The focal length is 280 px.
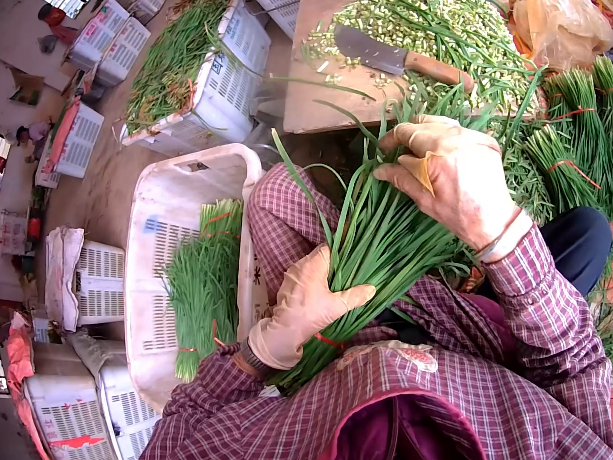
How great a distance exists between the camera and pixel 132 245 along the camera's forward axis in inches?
26.90

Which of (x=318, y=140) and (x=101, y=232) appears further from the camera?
(x=101, y=232)

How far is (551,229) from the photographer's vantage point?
280 millimetres

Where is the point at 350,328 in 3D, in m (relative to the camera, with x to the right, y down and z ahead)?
(0.052, 0.119, 0.320)

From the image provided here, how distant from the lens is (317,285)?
288 mm

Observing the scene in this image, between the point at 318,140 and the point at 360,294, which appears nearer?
the point at 360,294

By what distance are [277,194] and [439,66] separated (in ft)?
1.055

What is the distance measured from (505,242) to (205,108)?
32.15 inches

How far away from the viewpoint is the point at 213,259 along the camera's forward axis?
746 mm

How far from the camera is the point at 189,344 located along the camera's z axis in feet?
2.445

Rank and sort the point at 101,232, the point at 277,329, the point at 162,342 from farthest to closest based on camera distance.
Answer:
the point at 101,232
the point at 162,342
the point at 277,329

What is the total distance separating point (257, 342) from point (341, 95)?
1.271 feet

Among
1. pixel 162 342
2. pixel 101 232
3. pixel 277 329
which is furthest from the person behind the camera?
pixel 101 232

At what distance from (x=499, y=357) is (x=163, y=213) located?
35.02 inches

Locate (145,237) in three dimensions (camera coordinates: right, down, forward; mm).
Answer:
(-478, 27, 726)

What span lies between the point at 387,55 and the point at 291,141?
0.572 m

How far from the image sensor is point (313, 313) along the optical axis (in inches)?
10.87

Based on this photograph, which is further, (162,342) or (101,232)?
(101,232)

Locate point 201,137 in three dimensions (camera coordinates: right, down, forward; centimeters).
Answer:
(-35.9, -30.3, 85.2)

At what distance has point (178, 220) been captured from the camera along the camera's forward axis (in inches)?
32.64

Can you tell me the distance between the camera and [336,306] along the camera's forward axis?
0.926 feet

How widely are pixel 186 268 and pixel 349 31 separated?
2.381 feet

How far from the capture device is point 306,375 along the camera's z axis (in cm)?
32.7
